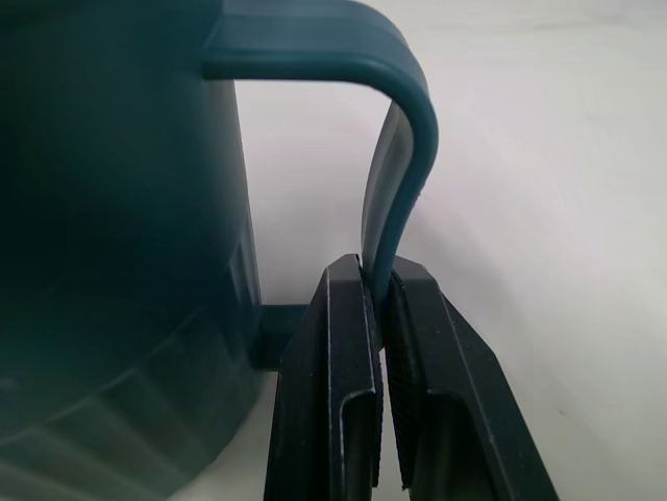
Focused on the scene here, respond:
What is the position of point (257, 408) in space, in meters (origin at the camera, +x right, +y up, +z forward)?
(-0.018, -0.041, 0.107)

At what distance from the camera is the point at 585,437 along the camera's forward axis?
0.335ft

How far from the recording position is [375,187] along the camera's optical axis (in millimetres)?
74

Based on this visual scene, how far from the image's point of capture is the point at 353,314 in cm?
6.7

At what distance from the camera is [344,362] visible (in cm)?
6.0

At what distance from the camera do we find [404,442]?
0.065 m

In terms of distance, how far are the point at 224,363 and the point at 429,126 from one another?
0.058 m

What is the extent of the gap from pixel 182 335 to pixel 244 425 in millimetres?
47

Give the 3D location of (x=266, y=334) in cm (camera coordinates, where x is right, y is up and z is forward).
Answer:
(-1.6, -2.2, 10.6)

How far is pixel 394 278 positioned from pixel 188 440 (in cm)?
5.5

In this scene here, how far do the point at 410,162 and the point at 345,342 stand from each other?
2.9 centimetres

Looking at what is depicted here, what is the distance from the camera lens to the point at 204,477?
9.9 cm

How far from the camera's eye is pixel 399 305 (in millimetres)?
70

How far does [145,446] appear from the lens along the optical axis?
0.078 m

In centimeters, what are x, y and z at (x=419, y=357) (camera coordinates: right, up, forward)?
(1.4, -1.6, 6.2)

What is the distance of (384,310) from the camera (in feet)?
0.250
